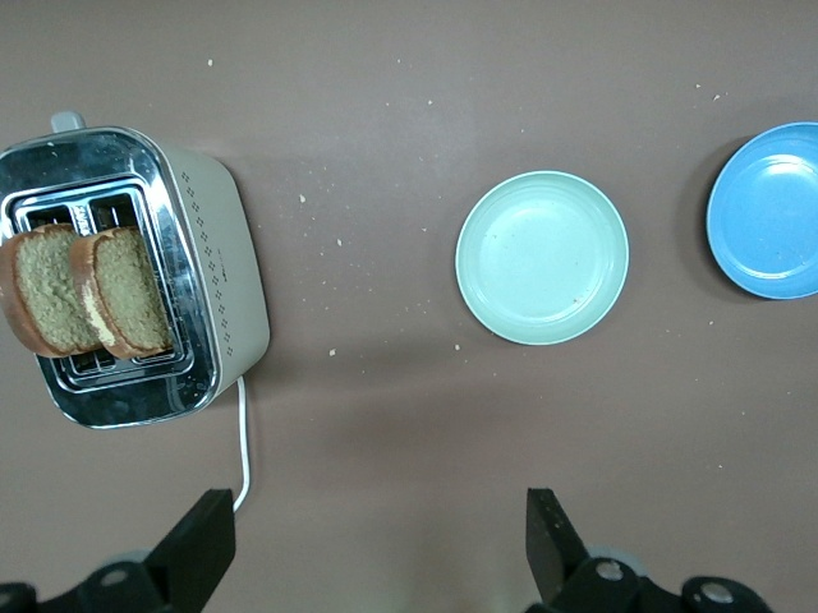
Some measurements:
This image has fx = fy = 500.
in the image, relative to the toaster, is the blue plate seen at column 762, row 211 left or right?
Right.
Please state whether the toaster is down or up from the slice in the image frame.
Up.
Which way across the photo must the slice be dragged so that it reaches the blue plate seen at column 762, row 211? Answer right or left.
Right.
Judging by depth from the camera, is the toaster farther or closer than the blue plate seen at column 762, row 211?
Closer.
Does sliding the blue plate seen at column 762, row 211 across to the slice bring it closer to the camera or take it farther from the camera?
Closer.
